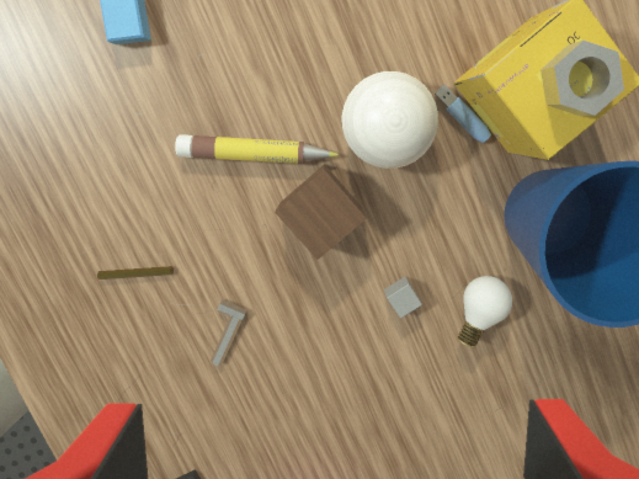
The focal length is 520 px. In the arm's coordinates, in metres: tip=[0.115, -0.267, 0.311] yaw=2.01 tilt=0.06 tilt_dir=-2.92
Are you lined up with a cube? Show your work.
Cube: pixel (320, 212)
Where the gripper would land: (331, 235)
Error right in the image ≈ -0.007 m
Error up in the image ≈ 0.023 m
Image right, in the arm's axes = (cos(yaw), sin(yaw)) = (cos(2.01), sin(2.01)) = (-0.425, 0.905)
Image up, in the arm's axes = (-sin(yaw), cos(yaw)) = (-0.905, -0.425)
Move = error right × image right + error up × image up = -0.007 × (-0.425, 0.905) + 0.023 × (-0.905, -0.425) = (-0.018, -0.016) m
Goal = tip + move = (0.115, -0.267) + (-0.018, -0.016) = (0.097, -0.283) m
Length of the move = √((-0.018)² + (-0.016)²) = 0.024 m
Lined up (within 0.02 m)? 0.024 ≥ 0.02, so no
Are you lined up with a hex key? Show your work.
Hex key: pixel (228, 330)
Where the gripper would land: (331, 235)
Error right in the image ≈ -0.069 m
Error up in the image ≈ -0.062 m
Image right, in the arm's axes = (cos(yaw), sin(yaw)) = (cos(2.01), sin(2.01)) = (-0.425, 0.905)
Image up, in the arm's axes = (-sin(yaw), cos(yaw)) = (-0.905, -0.425)
Move = error right × image right + error up × image up = -0.069 × (-0.425, 0.905) + (-0.062) × (-0.905, -0.425) = (0.085, -0.036) m
Goal = tip + move = (0.115, -0.267) + (0.085, -0.036) = (0.200, -0.303) m
Length of the move = √(0.085² + (-0.036)²) = 0.092 m
Lined up (within 0.02 m)? 0.092 ≥ 0.02, so no
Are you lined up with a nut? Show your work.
Nut: pixel (601, 78)
Where the gripper would land: (331, 235)
Error right in the image ≈ 0.135 m
Error up in the image ≈ 0.098 m
Image right, in the arm's axes = (cos(yaw), sin(yaw)) = (cos(2.01), sin(2.01)) = (-0.425, 0.905)
Image up, in the arm's axes = (-sin(yaw), cos(yaw)) = (-0.905, -0.425)
Move = error right × image right + error up × image up = 0.135 × (-0.425, 0.905) + 0.098 × (-0.905, -0.425) = (-0.146, 0.081) m
Goal = tip + move = (0.115, -0.267) + (-0.146, 0.081) = (-0.031, -0.186) m
Length of the move = √((-0.146)² + 0.081²) = 0.167 m
Lined up (within 0.02 m)? 0.167 ≥ 0.02, so no
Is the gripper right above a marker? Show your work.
Marker: pixel (248, 149)
Where the gripper would land: (331, 235)
Error right in the image ≈ -0.052 m
Error up in the image ≈ 0.059 m
Image right, in the arm's axes = (cos(yaw), sin(yaw)) = (cos(2.01), sin(2.01)) = (-0.425, 0.905)
Image up, in the arm's axes = (-sin(yaw), cos(yaw)) = (-0.905, -0.425)
Move = error right × image right + error up × image up = -0.052 × (-0.425, 0.905) + 0.059 × (-0.905, -0.425) = (-0.031, -0.072) m
Goal = tip + move = (0.115, -0.267) + (-0.031, -0.072) = (0.084, -0.339) m
Length of the move = √((-0.031)² + (-0.072)²) = 0.078 m
Lined up (within 0.02 m)? 0.078 ≥ 0.02, so no
